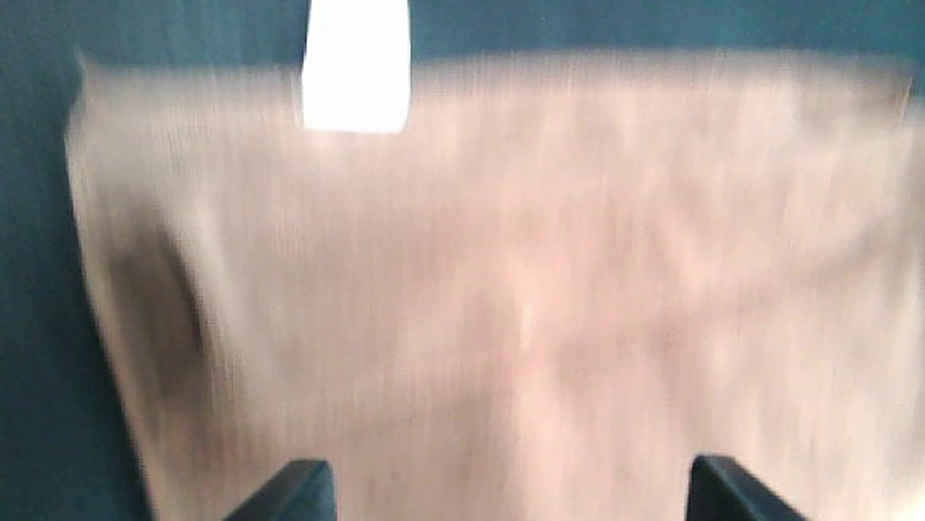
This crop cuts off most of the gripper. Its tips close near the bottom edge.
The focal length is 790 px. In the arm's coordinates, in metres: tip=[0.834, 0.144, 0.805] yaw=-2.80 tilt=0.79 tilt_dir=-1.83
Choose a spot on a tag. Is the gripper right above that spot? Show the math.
Tag: pixel (357, 79)
Spot straight below the gripper: (350, 513)
Gap right in the picture: about -0.004 m
Gap up in the picture: about 0.111 m
Picture right, in the arm's axes = (cos(yaw), sin(yaw)) = (cos(-2.80), sin(-2.80)) = (-0.942, -0.335)
Picture up, in the arm's axes = (-sin(yaw), cos(yaw)) = (0.335, -0.942)
Move = gap right * picture right + gap up * picture up = -0.004 * (-0.942, -0.335) + 0.111 * (0.335, -0.942) = (0.041, -0.103) m
New position = tip + move = (0.834, 0.144) + (0.041, -0.103) = (0.875, 0.041) m
Distance to move = sqrt(0.041^2 + (-0.103)^2) = 0.111 m
Lined up (within 0.02 m)? 0.111 >= 0.02, so no
